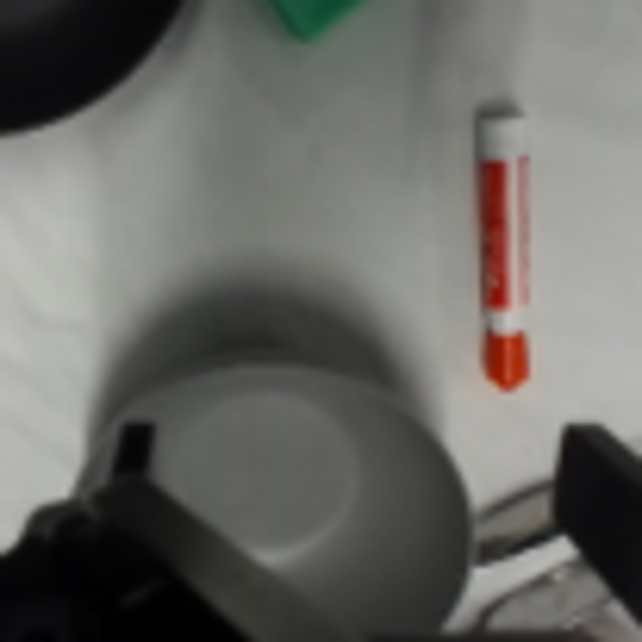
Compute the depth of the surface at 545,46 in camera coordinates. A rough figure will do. 0.33 m
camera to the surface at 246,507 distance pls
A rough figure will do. 0.39 m
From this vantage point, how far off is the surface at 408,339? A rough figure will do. 0.37 m
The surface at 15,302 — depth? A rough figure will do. 0.34 m
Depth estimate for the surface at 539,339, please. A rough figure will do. 0.38 m
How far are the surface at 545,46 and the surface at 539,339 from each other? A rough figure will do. 0.13 m
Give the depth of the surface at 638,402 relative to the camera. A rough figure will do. 0.39 m
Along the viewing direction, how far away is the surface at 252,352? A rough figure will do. 0.36 m
